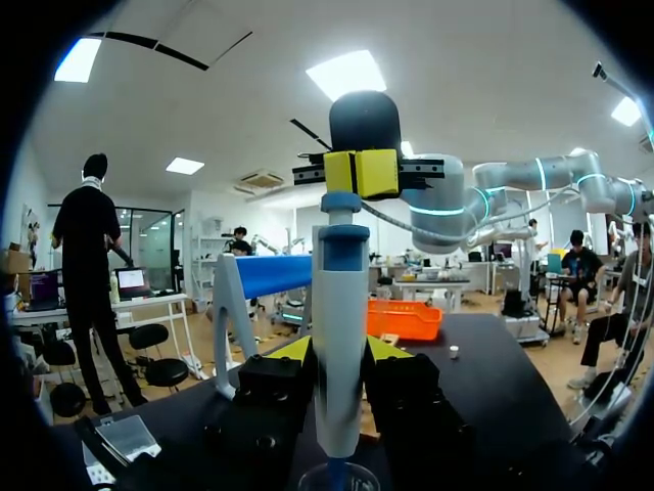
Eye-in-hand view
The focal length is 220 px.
| true distance the spot at pixel column 168, row 365 to the spot at pixel column 297, row 113 | 2.65 m |
| the spot at pixel column 205, row 354 compared to the spot at pixel column 209, row 258, nearer | the spot at pixel column 205, row 354 |
| the spot at pixel column 283, row 281 z-depth | 0.38 m |
